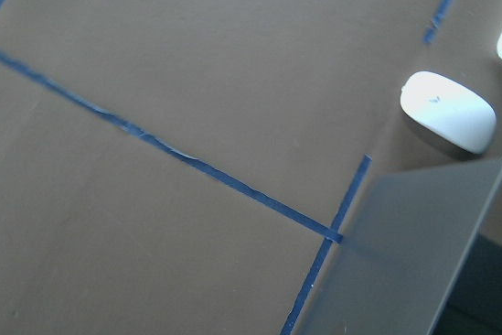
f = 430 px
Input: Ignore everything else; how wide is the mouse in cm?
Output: 6.0
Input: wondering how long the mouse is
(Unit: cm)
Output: 11.2
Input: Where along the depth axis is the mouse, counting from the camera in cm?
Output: 45.3
